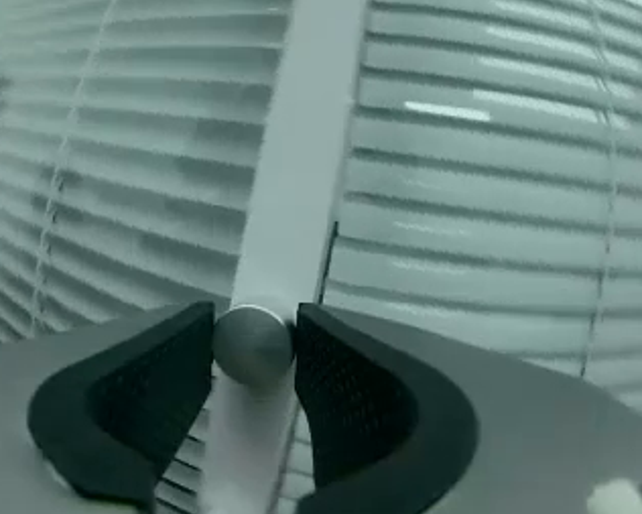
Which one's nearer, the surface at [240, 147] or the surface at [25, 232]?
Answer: The surface at [240, 147]
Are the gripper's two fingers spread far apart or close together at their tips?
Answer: The fingertips are close together, with only a narrow gap between them.
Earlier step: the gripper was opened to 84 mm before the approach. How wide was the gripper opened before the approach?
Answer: 84 mm
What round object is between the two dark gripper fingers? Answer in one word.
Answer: Knob
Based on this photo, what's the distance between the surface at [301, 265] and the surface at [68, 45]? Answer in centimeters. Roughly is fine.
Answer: 25 centimeters
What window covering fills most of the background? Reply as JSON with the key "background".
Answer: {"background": "blinds"}
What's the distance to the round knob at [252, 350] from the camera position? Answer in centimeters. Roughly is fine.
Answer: 13 centimeters
